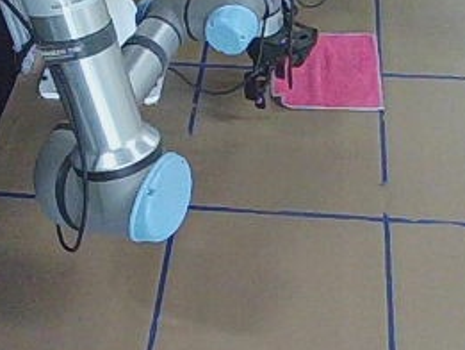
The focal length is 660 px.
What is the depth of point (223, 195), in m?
1.27
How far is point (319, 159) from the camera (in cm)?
131.5
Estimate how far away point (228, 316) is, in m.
1.12
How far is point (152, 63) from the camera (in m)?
1.04
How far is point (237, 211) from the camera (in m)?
1.24
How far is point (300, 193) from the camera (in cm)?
126.6
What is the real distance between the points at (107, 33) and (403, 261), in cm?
68.0
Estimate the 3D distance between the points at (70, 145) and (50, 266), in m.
0.35
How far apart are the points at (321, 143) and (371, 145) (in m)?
0.10
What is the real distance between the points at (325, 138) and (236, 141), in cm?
18.3
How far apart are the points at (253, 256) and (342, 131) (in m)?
0.36
